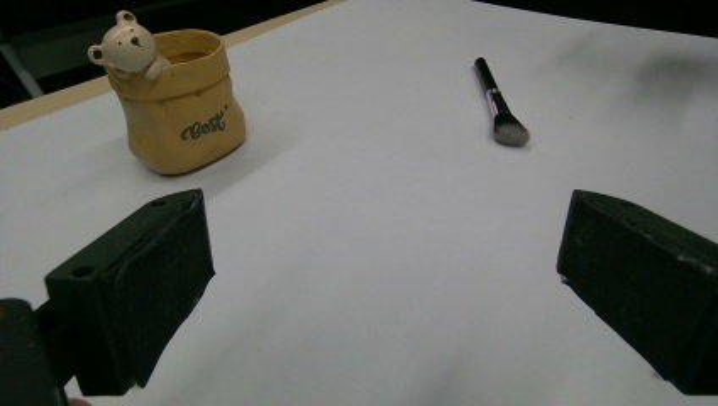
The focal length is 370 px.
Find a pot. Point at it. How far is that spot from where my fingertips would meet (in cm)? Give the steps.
Where the fingertips would meet: at (391, 209), depth: about 11.2 cm
Pot: at (182, 102), depth: about 23.6 cm
Forward = object depth - fingertip depth = 23.6 - 11.2 = 12.4 cm
Right of the fingertips: about -12.4 cm
Down from the fingertips: about -6.7 cm
Total distance = sqrt(forward^2 + right^2 + down^2) = sqrt(12.4^2 + (-12.4)^2 + (-6.7)^2) = 18.8 cm
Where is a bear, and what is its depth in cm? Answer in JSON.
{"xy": [127, 41], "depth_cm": 20.0}
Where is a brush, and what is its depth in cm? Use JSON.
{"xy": [498, 102], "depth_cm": 31.6}
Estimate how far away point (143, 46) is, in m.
0.20
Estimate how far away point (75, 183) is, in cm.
25.8
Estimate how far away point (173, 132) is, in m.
0.24
